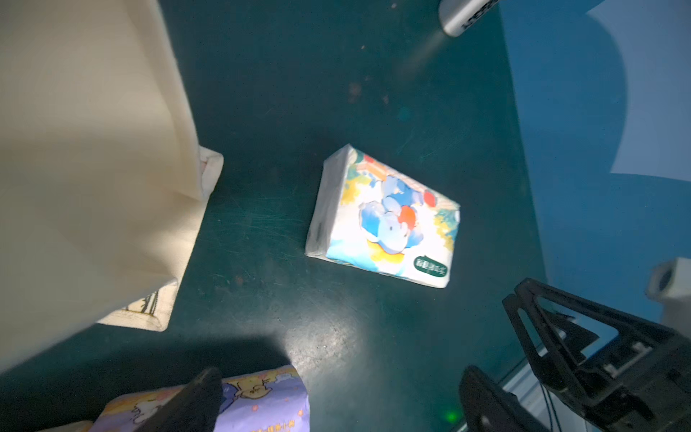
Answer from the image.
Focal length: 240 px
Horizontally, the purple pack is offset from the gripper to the left.
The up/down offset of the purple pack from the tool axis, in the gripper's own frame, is 9.8 centimetres down.
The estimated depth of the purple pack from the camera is 17.4 centimetres.
